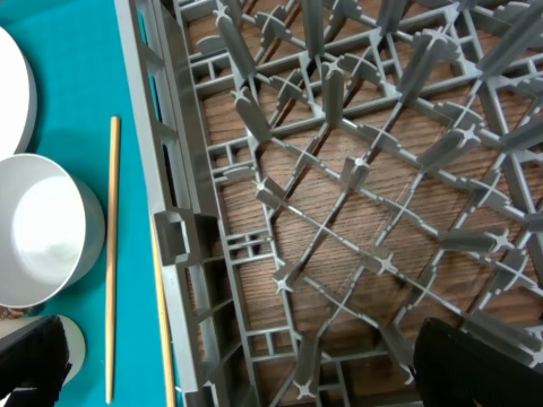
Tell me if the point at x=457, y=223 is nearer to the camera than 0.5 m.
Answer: Yes
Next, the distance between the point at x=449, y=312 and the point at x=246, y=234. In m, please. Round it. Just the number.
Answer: 0.15
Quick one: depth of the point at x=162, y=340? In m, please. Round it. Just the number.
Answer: 0.29
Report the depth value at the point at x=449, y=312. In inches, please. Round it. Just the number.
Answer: 10
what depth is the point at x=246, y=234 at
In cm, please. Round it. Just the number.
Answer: 28
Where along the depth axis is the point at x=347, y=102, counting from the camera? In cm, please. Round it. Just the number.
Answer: 29
